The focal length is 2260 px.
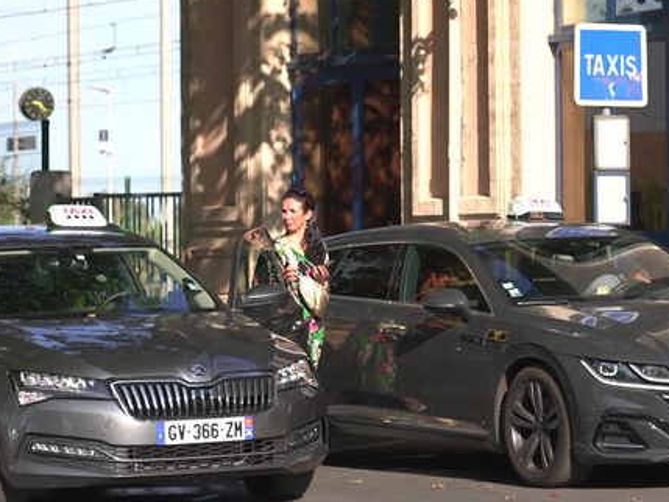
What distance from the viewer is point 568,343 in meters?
11.9

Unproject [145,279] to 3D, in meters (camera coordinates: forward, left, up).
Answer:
(12.48, 1.04, -0.16)

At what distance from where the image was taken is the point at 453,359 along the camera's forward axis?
12827mm

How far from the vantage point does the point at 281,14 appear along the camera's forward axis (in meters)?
24.7

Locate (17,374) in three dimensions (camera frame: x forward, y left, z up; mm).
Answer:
(10922, 1534, -601)

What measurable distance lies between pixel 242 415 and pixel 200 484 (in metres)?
0.41

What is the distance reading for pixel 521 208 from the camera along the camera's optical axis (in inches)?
584

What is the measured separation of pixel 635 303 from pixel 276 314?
2.16 metres

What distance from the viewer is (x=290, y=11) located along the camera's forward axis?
2486cm

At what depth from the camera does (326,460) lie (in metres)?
14.3

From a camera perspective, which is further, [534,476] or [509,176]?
[509,176]

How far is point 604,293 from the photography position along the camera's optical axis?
1296cm

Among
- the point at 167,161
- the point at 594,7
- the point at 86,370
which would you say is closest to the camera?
the point at 86,370

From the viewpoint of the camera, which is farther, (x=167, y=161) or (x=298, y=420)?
(x=167, y=161)

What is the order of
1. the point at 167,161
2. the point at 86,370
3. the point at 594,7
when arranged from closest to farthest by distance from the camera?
the point at 86,370 → the point at 594,7 → the point at 167,161

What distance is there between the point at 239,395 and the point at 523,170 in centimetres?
1059

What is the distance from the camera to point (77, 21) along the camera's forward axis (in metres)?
60.0

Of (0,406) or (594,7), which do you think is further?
(594,7)

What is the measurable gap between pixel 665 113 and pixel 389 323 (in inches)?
299

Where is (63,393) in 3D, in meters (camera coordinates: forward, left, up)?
(10.79, 1.30, -0.68)

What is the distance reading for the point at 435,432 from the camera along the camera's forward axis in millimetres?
12927

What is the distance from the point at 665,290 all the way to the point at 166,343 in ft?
11.0

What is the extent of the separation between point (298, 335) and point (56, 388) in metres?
3.16
